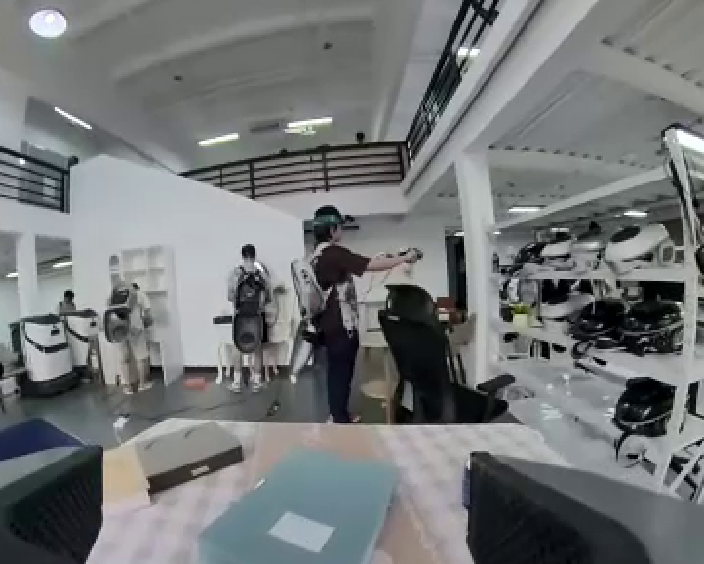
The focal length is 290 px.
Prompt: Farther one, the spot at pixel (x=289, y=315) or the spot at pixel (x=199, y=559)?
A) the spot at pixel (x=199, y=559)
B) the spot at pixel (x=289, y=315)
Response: B

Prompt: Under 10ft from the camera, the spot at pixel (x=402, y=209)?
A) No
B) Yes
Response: A

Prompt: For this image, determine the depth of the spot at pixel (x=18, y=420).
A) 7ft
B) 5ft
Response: B

